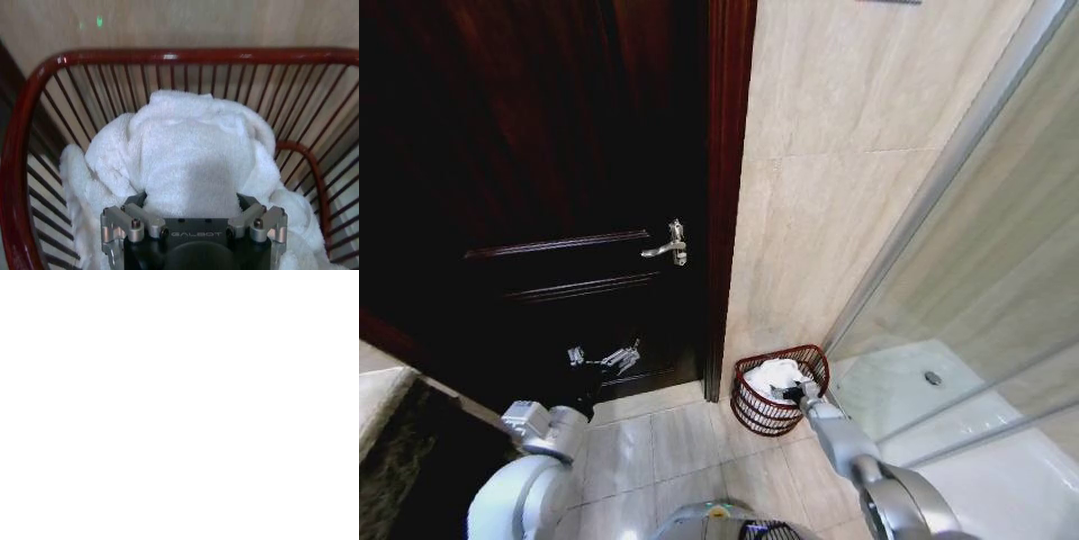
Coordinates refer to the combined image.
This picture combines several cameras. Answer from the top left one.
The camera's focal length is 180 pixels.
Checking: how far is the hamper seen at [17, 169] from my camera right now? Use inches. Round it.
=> Roughly 6 in.
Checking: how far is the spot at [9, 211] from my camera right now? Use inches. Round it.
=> Roughly 5 in.
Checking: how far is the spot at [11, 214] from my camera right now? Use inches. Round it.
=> Roughly 5 in.
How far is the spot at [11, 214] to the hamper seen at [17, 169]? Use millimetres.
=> Roughly 31 mm.
